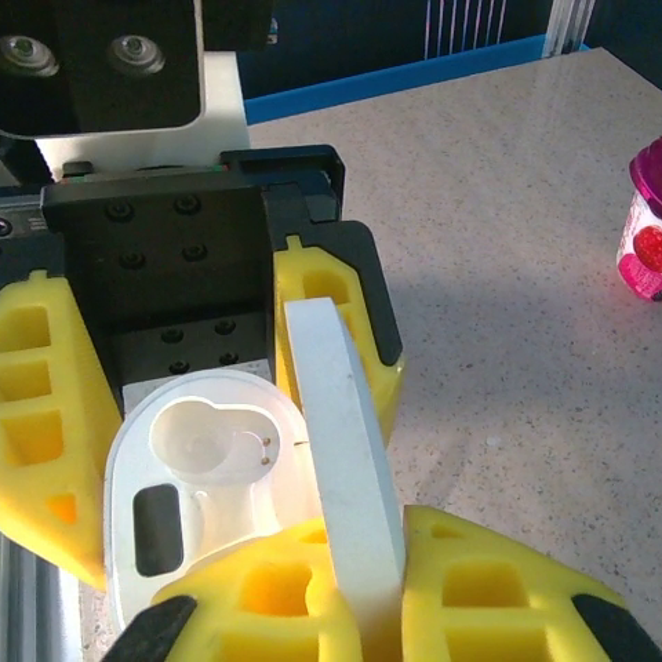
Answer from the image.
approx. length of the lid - 1.8 in
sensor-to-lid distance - 2.8 in
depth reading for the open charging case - 3.9 in
